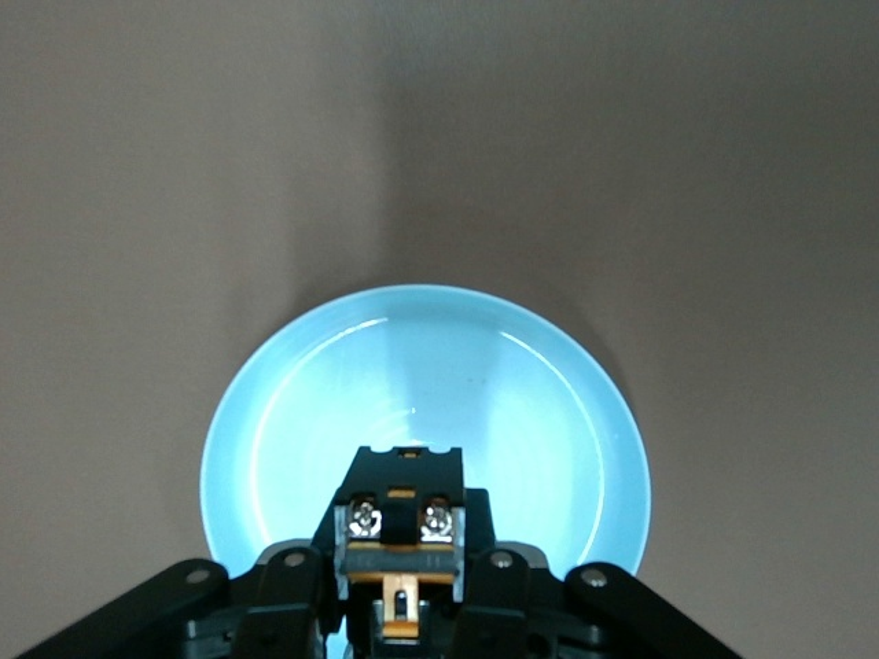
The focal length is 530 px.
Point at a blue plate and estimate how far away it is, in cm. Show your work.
Pixel: (437, 367)
Edge pixels: (209, 431), (637, 431)
Size in the image = 637 − 209 = 428 px
Actual size ≈ 17.4 cm
Depth = focal length × actual size ÷ size in the image = 530 × 17.4 ÷ 428 = 21.5 cm
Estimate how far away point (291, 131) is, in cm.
21.0
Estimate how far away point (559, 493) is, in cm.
22.5
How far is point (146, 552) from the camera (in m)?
0.246
